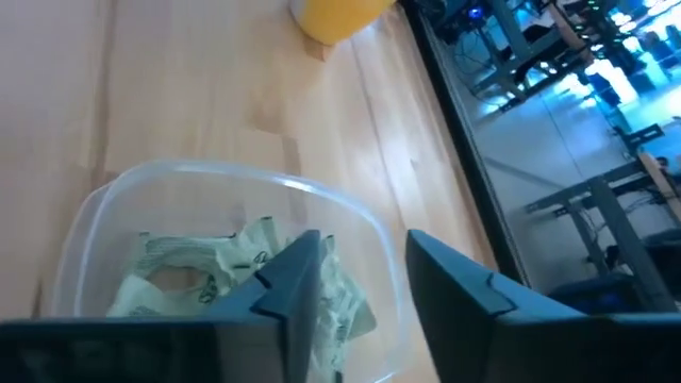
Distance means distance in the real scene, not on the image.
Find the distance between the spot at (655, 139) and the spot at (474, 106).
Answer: 2.14 m
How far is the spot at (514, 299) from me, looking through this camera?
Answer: 0.07 m
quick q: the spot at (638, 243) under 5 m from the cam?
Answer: yes
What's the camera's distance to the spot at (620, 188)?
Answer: 2.52 m
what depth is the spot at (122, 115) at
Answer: 0.18 m
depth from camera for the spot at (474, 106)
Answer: 2.79 m
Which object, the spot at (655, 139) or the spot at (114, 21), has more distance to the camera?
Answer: the spot at (655, 139)
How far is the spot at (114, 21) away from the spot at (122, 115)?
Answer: 0.07 m
